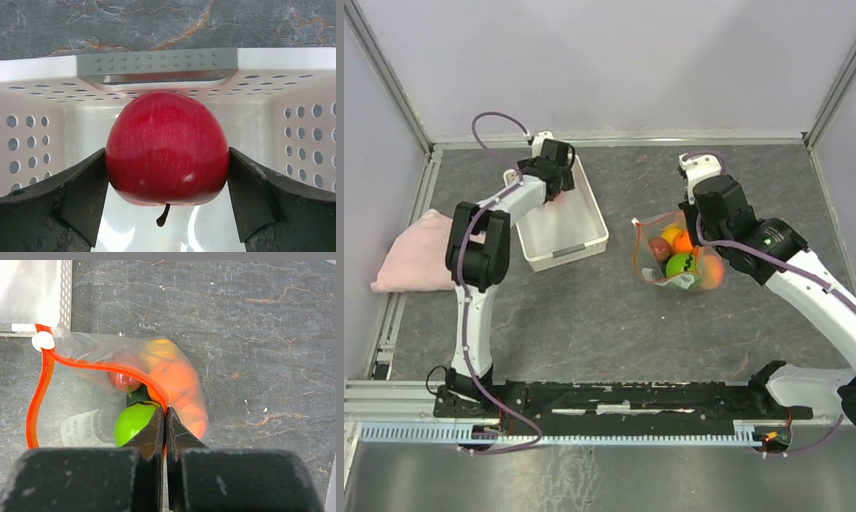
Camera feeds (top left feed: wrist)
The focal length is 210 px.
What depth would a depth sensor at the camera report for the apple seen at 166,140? 10.2 cm
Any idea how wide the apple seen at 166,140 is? 7.1 cm
